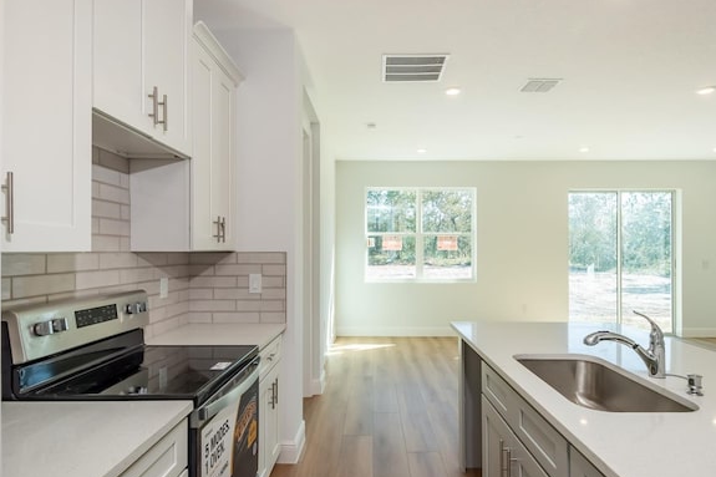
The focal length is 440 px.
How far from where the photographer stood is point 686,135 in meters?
5.12

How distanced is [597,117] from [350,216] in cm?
354

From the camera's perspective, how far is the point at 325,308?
15.4 feet

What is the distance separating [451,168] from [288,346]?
481cm

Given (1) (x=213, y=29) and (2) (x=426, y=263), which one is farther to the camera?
(2) (x=426, y=263)

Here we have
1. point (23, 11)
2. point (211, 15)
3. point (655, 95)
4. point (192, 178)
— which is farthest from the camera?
point (655, 95)

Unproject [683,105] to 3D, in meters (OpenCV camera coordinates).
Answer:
(3.05, -1.25, 4.05)

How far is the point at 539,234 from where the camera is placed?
6.69 metres

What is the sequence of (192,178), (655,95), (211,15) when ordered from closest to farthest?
(192,178), (211,15), (655,95)

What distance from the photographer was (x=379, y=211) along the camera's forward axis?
686cm

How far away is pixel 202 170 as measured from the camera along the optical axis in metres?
2.20

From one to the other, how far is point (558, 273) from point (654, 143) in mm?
2195

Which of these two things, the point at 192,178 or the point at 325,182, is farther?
the point at 325,182

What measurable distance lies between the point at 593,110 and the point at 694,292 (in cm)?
424

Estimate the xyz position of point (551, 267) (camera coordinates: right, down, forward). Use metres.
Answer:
(2.97, 0.44, 6.67)

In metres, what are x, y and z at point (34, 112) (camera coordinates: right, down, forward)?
(-0.76, -0.30, 1.05)

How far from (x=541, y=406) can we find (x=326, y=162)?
385 centimetres

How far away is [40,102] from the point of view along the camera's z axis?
42.2 inches

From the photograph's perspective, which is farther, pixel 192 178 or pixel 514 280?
pixel 514 280

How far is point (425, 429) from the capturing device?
3.22 metres

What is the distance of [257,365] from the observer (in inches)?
78.5

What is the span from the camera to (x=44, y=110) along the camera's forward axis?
1085mm

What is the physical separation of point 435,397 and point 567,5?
314 centimetres
